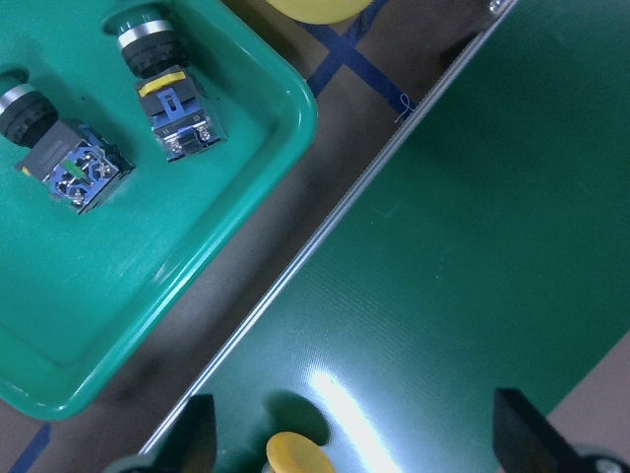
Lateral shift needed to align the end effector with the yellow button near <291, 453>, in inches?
0.9in to the left
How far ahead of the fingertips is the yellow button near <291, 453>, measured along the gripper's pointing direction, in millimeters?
50mm
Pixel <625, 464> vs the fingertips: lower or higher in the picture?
lower
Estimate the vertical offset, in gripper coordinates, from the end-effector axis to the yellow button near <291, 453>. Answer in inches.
2.0in down
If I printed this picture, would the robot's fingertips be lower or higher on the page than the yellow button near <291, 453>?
higher
